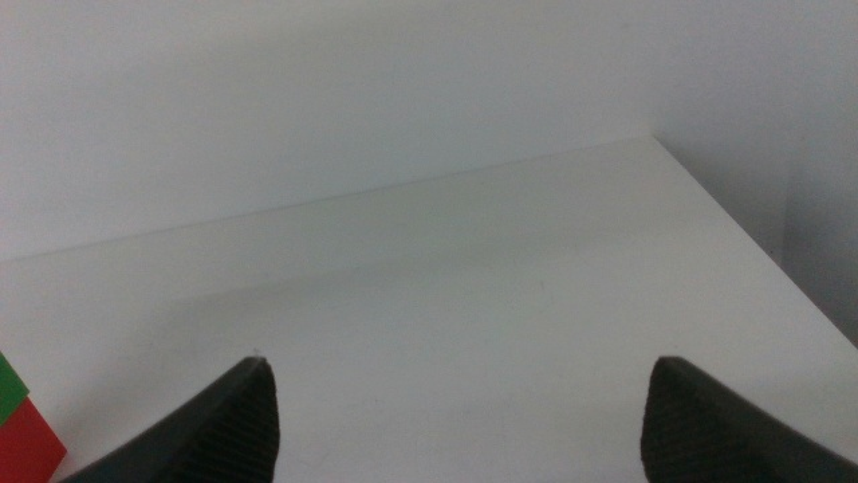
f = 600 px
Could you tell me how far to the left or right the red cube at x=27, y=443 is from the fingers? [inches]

About 9.3 inches to the left.

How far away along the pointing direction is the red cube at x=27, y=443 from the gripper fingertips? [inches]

Roughly 7.3 inches.

